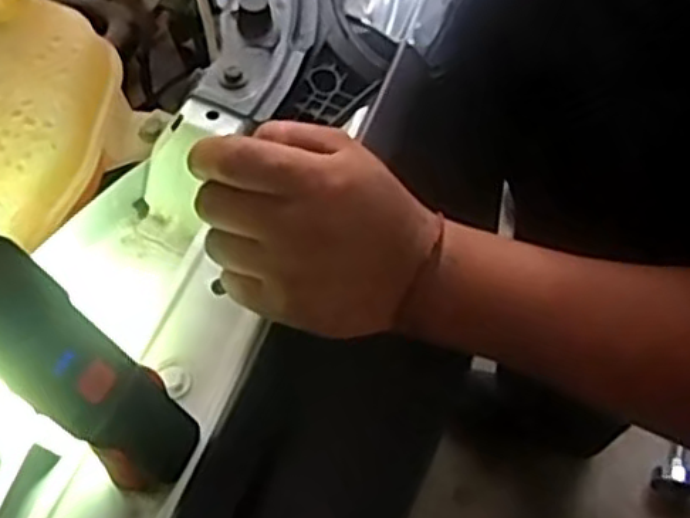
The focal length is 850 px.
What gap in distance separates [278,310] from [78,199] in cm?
17.6

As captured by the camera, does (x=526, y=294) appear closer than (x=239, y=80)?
Yes

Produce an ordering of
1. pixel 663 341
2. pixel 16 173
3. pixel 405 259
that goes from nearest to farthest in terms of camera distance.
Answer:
pixel 663 341
pixel 405 259
pixel 16 173

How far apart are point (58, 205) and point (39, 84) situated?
0.07m

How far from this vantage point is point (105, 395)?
34.9 cm

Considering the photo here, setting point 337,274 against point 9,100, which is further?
point 9,100

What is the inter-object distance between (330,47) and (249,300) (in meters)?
0.21

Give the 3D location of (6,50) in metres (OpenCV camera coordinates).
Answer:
(-0.198, -0.122, 0.509)

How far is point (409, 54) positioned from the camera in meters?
0.54

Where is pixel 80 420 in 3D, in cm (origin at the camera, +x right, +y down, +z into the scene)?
(-10.6, 6.5, 34.2)

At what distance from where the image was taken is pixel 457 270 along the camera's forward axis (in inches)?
16.08

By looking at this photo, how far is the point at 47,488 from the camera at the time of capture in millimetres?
406

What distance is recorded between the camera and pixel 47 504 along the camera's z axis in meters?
0.40

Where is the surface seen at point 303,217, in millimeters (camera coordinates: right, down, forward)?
(-19, -18, 380)

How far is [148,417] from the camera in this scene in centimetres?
36.6

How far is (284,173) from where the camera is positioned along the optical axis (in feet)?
1.24

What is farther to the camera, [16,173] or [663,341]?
[16,173]

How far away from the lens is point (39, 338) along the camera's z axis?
32.0 cm

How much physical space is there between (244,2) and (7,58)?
142 mm

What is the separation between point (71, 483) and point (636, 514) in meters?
1.10

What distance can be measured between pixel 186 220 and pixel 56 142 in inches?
3.32

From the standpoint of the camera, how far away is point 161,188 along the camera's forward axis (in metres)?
0.51

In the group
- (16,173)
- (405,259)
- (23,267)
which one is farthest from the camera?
(16,173)
